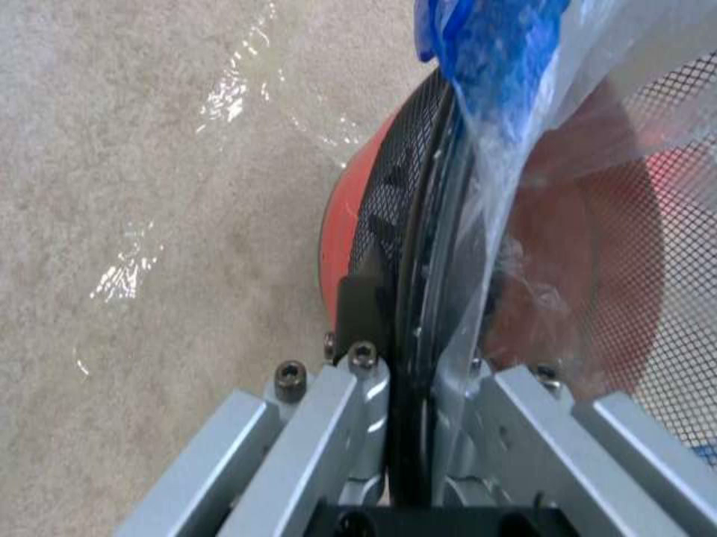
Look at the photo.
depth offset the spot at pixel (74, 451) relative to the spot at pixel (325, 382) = 0.276 m
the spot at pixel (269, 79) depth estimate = 0.416 m
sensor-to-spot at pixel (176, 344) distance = 0.379 m
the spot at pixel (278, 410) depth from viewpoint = 0.090 m
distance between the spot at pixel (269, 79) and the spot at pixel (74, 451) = 0.358 m
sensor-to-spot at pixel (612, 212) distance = 0.195 m
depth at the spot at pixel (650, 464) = 0.069 m
